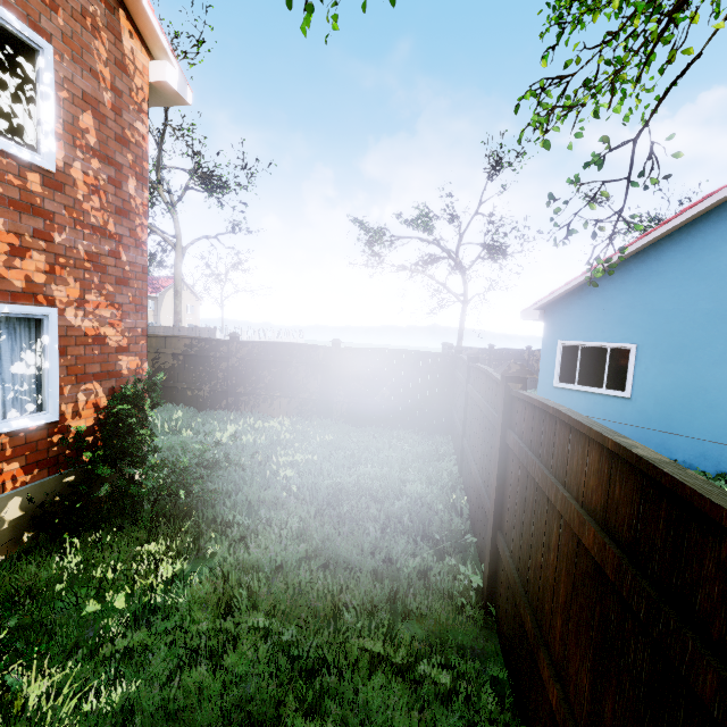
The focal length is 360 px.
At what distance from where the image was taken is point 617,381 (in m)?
9.75

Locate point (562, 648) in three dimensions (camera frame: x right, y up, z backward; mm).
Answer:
(1097, -1566, -2000)

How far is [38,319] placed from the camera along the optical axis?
442 centimetres

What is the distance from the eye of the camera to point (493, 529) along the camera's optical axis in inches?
142

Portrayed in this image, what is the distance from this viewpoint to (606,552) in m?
1.56

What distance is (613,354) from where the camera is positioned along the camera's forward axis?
32.2ft

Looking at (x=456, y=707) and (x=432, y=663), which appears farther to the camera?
(x=432, y=663)

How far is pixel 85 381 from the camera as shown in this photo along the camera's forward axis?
16.2 ft

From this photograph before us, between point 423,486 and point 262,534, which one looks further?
point 423,486

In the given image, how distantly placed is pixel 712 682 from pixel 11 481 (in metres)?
5.87

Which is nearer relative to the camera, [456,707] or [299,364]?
[456,707]

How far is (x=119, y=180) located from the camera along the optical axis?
207 inches

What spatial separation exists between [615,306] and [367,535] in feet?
30.0

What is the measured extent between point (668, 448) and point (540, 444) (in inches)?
350

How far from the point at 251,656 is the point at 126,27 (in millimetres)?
7896

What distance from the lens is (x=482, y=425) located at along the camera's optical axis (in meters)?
5.06

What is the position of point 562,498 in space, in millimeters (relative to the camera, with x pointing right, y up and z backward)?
(1128, -762, -2057)

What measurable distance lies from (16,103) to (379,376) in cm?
817

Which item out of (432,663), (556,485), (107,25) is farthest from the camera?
(107,25)

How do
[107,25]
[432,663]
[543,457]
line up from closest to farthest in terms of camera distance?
[543,457] < [432,663] < [107,25]

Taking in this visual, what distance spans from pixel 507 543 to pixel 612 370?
8616 mm

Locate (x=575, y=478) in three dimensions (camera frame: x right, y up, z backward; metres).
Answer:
(1.16, -0.63, -1.99)

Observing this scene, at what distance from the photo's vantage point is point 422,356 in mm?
9930
